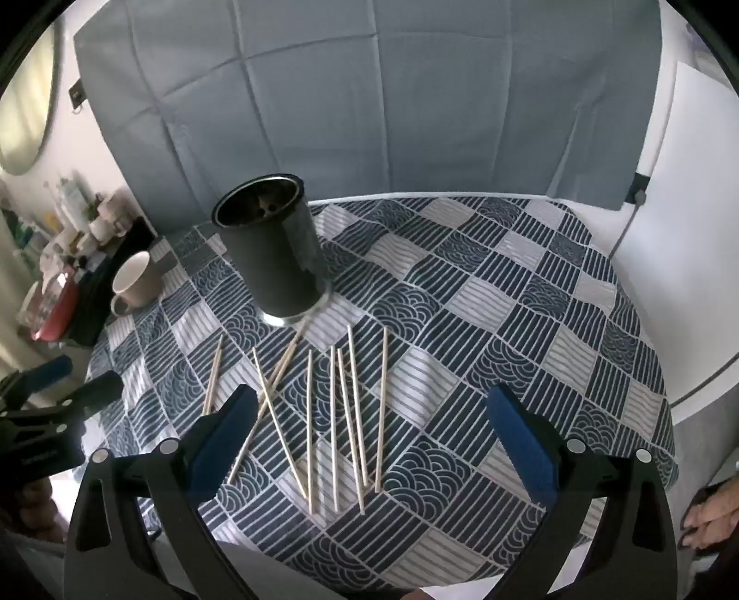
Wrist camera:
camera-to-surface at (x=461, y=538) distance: 20 centimeters
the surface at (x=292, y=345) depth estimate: 35 centimeters
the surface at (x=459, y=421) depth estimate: 28 centimeters
